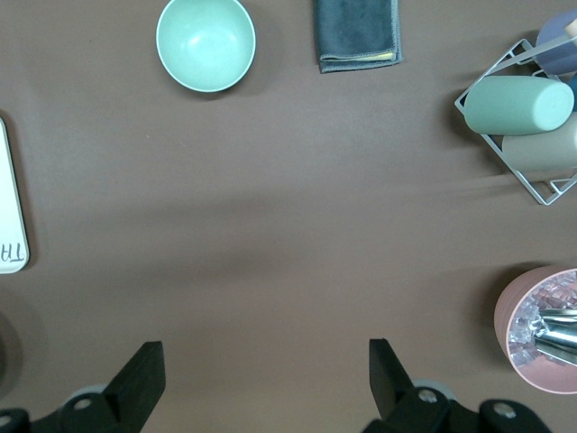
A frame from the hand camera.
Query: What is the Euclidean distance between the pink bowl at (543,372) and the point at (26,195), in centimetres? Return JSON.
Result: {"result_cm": 87.3}
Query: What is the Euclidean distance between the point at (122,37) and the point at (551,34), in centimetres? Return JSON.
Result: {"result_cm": 59.9}
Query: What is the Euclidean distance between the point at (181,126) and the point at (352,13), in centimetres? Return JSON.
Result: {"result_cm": 30.7}
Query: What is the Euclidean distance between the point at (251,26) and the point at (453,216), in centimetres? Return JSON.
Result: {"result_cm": 42.5}
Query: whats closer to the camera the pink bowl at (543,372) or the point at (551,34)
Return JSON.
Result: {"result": "point at (551,34)"}
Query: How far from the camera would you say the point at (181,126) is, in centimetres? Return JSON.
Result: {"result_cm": 54.2}
